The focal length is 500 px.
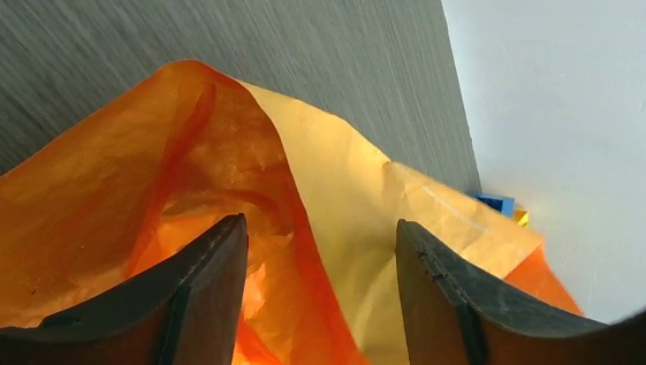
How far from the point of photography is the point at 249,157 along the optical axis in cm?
14.5

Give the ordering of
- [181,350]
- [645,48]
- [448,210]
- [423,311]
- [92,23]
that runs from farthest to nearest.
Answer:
[645,48], [448,210], [92,23], [423,311], [181,350]

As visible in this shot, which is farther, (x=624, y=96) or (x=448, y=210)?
(x=624, y=96)

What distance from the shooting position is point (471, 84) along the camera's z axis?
38.4 cm

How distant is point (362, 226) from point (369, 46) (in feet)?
0.443

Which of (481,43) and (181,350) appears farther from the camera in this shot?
(481,43)

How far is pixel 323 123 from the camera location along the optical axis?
14.7cm

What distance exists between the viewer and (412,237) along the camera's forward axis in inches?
4.86

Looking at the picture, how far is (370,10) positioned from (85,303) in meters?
0.209

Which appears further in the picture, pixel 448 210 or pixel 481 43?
pixel 481 43

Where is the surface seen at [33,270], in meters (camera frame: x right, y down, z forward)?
(-0.069, 0.021, 0.120)

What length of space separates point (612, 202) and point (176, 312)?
16.85 inches

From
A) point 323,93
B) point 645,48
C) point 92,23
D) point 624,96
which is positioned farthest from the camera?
point 624,96

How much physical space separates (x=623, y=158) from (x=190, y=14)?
349 millimetres

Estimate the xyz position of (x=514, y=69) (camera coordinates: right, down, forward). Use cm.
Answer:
(14.0, -8.3, 35.8)

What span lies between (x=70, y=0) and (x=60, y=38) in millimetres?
11

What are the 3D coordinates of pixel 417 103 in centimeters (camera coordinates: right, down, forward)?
(6.0, -5.0, 31.2)

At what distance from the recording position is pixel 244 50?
0.182 meters

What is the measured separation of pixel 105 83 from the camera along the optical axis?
140mm

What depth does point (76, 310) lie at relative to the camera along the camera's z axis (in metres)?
0.080

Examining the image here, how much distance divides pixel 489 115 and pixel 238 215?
1.021ft

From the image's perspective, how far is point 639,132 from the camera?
0.351m

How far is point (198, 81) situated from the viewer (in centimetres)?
14.2
